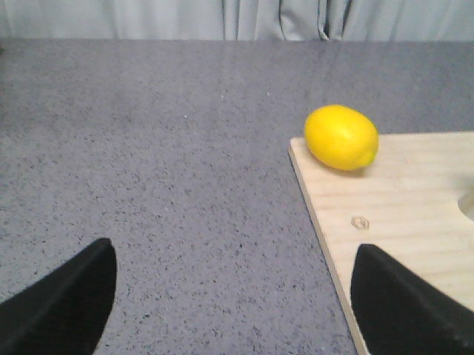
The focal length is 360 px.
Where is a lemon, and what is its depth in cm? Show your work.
Location: (342, 137)
Endpoints: (305, 137), (378, 137)
Size in the image = 378 - 305 = 73 px
Physical size ≈ 7.6 cm
Distance = focal length × physical size / size in the image = 360 × 7.6 / 73 = 37.5 cm
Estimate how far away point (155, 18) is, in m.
0.675
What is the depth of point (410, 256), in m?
0.334
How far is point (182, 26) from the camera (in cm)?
68.8
